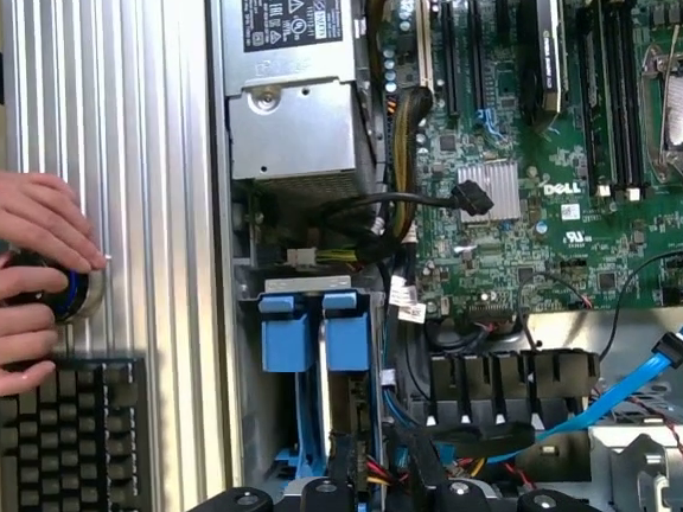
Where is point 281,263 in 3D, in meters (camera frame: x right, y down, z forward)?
(-0.034, 0.005, 0.268)

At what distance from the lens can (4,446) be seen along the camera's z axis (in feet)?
1.295

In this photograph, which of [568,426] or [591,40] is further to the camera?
[591,40]

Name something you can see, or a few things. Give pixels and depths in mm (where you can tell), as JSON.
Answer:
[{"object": "blue cable", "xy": [630, 386]}, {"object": "keyboard", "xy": [72, 458], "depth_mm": 381}]

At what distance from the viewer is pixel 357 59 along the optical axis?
242mm

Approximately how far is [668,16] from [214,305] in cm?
42.6

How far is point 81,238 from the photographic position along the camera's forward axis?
396 mm

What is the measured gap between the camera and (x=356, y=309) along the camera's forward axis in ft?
0.775

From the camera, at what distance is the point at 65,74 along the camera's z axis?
44.9 cm

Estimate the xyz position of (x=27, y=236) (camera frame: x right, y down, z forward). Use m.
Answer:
(-0.249, -0.015, 0.369)

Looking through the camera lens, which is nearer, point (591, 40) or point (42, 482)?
point (591, 40)

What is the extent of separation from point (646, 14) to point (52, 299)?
1.720 ft

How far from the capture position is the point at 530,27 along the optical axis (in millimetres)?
313

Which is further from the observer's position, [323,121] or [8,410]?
[8,410]

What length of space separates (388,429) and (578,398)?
0.390ft

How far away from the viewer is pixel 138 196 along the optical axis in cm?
43.1

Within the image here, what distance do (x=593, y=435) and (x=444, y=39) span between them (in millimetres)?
302

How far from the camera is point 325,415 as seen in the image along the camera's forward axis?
0.240m
